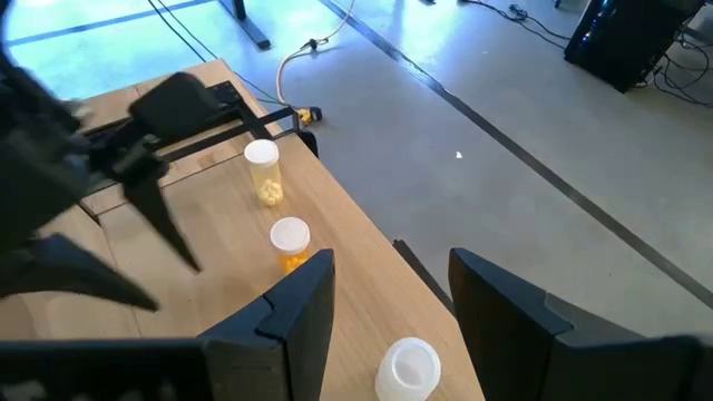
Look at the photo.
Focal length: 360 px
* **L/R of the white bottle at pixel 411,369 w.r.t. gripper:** right
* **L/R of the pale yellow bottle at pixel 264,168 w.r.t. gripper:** left
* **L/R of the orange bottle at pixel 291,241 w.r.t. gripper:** left
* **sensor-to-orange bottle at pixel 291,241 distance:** 269 millimetres
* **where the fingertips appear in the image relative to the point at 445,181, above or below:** below
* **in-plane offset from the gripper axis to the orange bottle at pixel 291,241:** left by 65 millimetres, down by 67 millimetres
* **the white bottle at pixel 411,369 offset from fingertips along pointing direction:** 56 millimetres
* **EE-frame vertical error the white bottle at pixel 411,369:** down by 100 millimetres
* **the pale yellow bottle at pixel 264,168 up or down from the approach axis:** down
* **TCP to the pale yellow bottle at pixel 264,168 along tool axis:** 185 millimetres
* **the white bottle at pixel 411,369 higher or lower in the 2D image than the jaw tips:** lower
